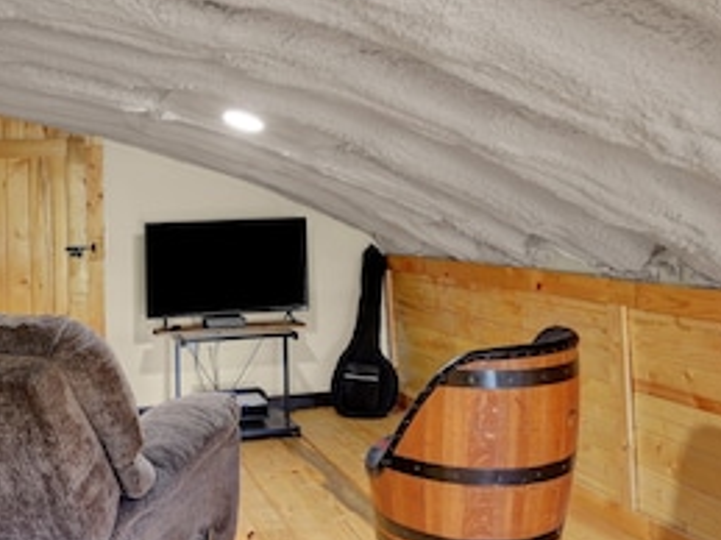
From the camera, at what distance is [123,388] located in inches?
90.3

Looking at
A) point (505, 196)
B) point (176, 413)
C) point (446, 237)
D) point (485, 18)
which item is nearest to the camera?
point (485, 18)

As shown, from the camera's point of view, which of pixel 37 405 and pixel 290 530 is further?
pixel 290 530

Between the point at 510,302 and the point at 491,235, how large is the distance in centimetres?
52

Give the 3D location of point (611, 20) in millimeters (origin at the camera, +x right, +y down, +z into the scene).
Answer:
(526, -530, 2002)

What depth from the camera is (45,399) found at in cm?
212

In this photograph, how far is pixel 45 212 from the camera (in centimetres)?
569

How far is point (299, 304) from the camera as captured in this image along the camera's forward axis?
19.5 feet

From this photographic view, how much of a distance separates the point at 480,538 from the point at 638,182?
1.15 metres

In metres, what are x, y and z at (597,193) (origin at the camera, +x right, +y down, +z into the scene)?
(0.72, -0.24, 2.92)

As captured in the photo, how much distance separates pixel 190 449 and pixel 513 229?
5.98ft

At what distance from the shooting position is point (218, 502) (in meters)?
2.92

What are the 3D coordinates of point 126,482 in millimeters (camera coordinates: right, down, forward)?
(-610, 551, 2401)

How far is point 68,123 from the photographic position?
469 cm

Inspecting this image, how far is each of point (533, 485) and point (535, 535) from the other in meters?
0.18

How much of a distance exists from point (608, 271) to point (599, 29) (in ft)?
6.11

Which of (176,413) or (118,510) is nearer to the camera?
(118,510)

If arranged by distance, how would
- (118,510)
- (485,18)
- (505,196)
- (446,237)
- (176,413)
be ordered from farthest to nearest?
(446,237) → (505,196) → (176,413) → (118,510) → (485,18)

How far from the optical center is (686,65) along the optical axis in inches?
81.0

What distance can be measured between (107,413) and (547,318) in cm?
244

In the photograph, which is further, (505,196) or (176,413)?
(505,196)

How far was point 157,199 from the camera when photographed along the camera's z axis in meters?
5.90

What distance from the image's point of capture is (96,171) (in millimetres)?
5762
